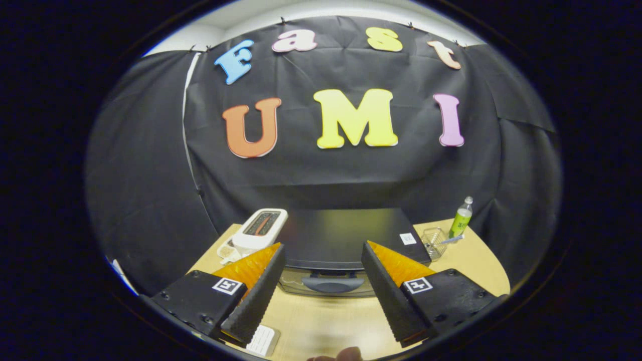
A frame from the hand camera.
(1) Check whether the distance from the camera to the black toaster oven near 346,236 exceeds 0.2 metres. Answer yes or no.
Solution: Yes
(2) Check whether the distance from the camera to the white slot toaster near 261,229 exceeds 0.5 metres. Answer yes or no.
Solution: No
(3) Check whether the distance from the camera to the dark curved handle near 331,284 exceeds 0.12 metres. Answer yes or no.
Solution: Yes
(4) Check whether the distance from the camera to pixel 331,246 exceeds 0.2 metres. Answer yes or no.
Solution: Yes
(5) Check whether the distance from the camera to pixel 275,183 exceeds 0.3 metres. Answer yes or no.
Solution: Yes
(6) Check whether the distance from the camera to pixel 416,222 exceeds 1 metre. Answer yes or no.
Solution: No
